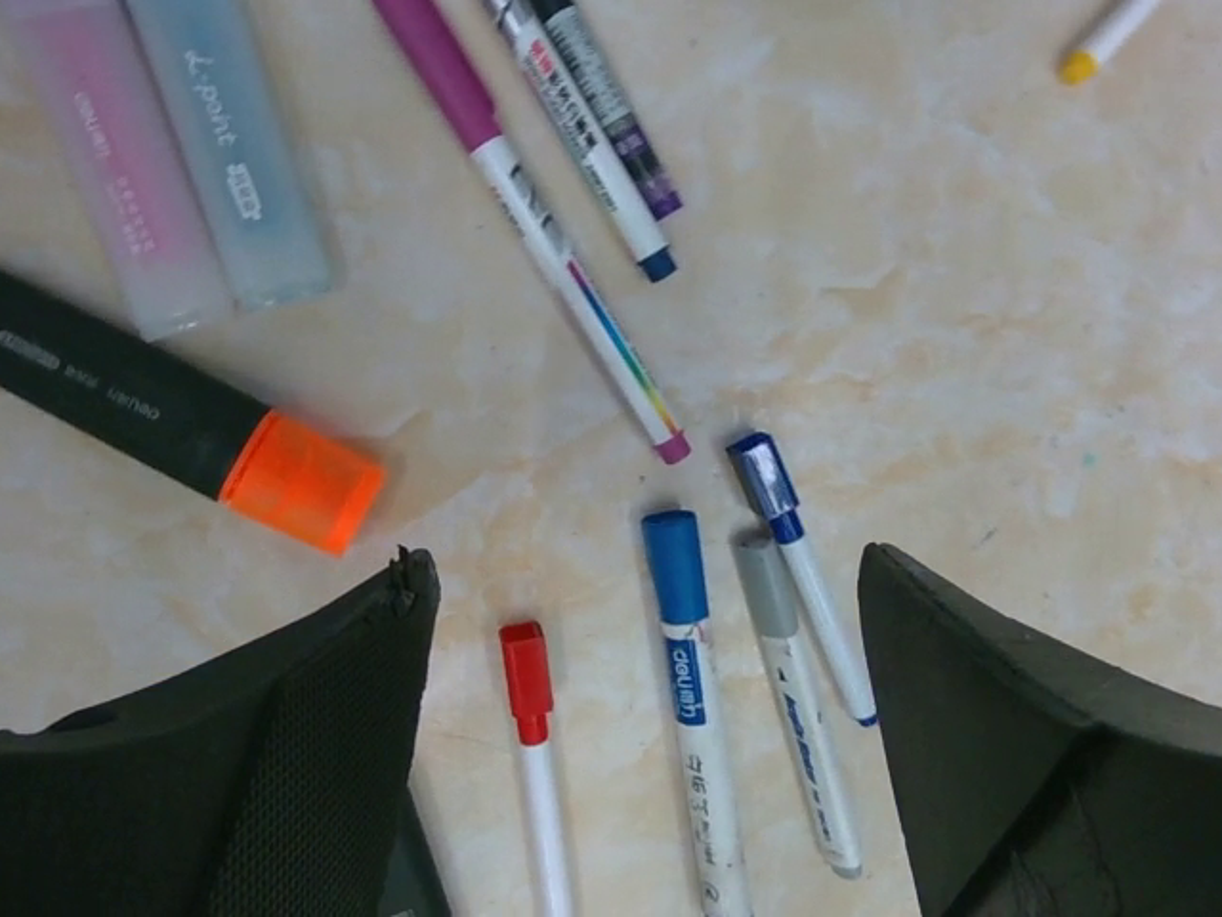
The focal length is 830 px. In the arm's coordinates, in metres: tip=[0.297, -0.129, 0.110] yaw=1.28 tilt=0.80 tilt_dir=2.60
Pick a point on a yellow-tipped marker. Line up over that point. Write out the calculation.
Yellow-tipped marker: pixel (1093, 52)
Where the gripper would land: (571, 493)
Gap right in the image ≈ 0.158 m
Gap up in the image ≈ 0.133 m
Image right, in the arm's axes = (cos(yaw), sin(yaw)) = (cos(1.28), sin(1.28)) = (0.287, 0.958)
Image up, in the arm's axes = (-sin(yaw), cos(yaw)) = (-0.958, 0.287)
Move = gap right × image right + gap up × image up = 0.158 × (0.287, 0.958) + 0.133 × (-0.958, 0.287) = (-0.082, 0.190) m
Target = tip + move = (0.297, -0.129) + (-0.082, 0.190) = (0.215, 0.061) m
Length of the move = √((-0.082)² + 0.190²) = 0.207 m
Lined up to begin with (within 0.02 m)? 0.207 ≥ 0.02, so no
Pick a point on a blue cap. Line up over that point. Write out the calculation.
Blue cap: pixel (671, 533)
Where the gripper would land: (571, 493)
Gap right in the image ≈ 0.027 m
Gap up in the image ≈ -0.011 m
Image right, in the arm's axes = (cos(yaw), sin(yaw)) = (cos(1.28), sin(1.28)) = (0.287, 0.958)
Image up, in the arm's axes = (-sin(yaw), cos(yaw)) = (-0.958, 0.287)
Move = gap right × image right + gap up × image up = 0.027 × (0.287, 0.958) + (-0.011) × (-0.958, 0.287) = (0.018, 0.023) m
Target = tip + move = (0.297, -0.129) + (0.018, 0.023) = (0.315, -0.106) m
Length of the move = √(0.018² + 0.023²) = 0.029 m
Lined up to begin with (within 0.02 m)? 0.029 ≥ 0.02, so no
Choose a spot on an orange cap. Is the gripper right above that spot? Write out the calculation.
Orange cap: pixel (298, 486)
Where the gripper would land: (571, 493)
Gap right in the image ≈ -0.072 m
Gap up in the image ≈ 0.006 m
Image right, in the arm's axes = (cos(yaw), sin(yaw)) = (cos(1.28), sin(1.28)) = (0.287, 0.958)
Image up, in the arm's axes = (-sin(yaw), cos(yaw)) = (-0.958, 0.287)
Move = gap right × image right + gap up × image up = -0.072 × (0.287, 0.958) + 0.006 × (-0.958, 0.287) = (-0.026, -0.067) m
Target = tip + move = (0.297, -0.129) + (-0.026, -0.067) = (0.271, -0.196) m
Length of the move = √((-0.026)² + (-0.067)²) = 0.072 m
Lined up (within 0.02 m)? 0.072 ≥ 0.02, so no
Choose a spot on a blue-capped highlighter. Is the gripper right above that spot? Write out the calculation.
Blue-capped highlighter: pixel (755, 457)
Where the gripper would land: (571, 493)
Gap right in the image ≈ 0.051 m
Gap up in the image ≈ 0.010 m
Image right, in the arm's axes = (cos(yaw), sin(yaw)) = (cos(1.28), sin(1.28)) = (0.287, 0.958)
Image up, in the arm's axes = (-sin(yaw), cos(yaw)) = (-0.958, 0.287)
Move = gap right × image right + gap up × image up = 0.051 × (0.287, 0.958) + 0.010 × (-0.958, 0.287) = (0.005, 0.052) m
Target = tip + move = (0.297, -0.129) + (0.005, 0.052) = (0.302, -0.077) m
Length of the move = √(0.005² + 0.052²) = 0.052 m
Lined up (within 0.02 m)? 0.052 ≥ 0.02, so no
